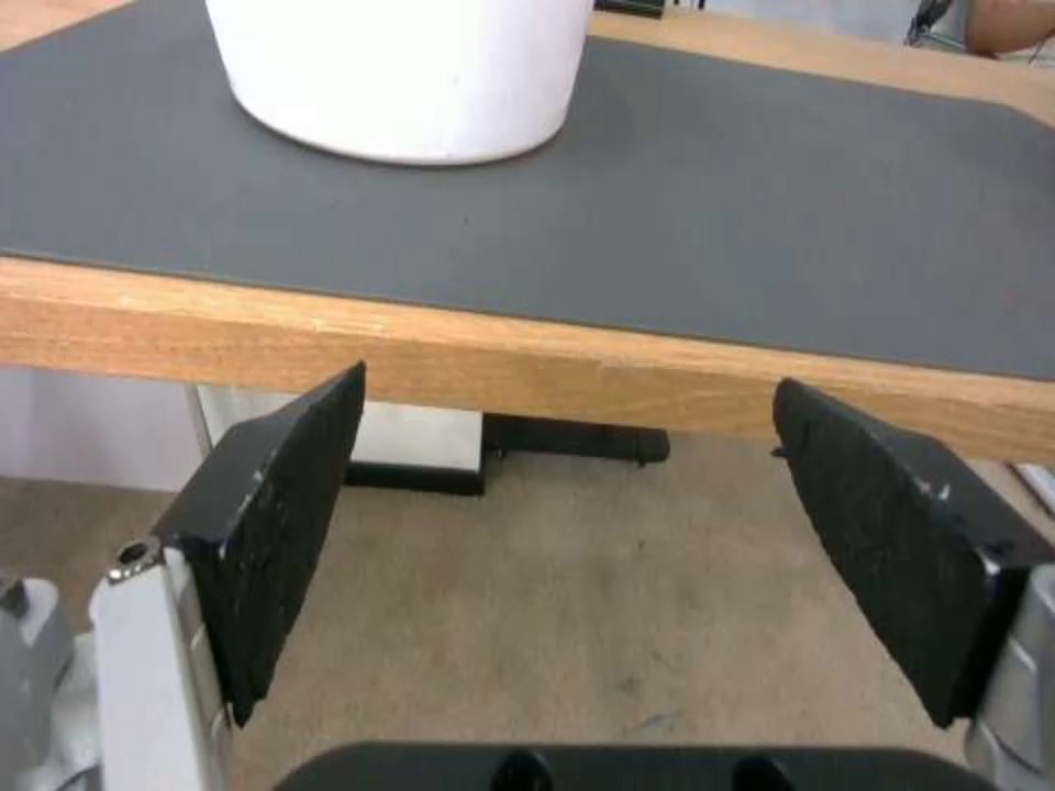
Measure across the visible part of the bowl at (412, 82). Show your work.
Physical span ≈ 16.7 cm
Endpoints: (229, 82), (574, 82)
Span in pixels = 574 − 229 = 345 px
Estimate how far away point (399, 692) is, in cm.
86.7
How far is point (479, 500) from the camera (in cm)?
115.2
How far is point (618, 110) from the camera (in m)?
0.344
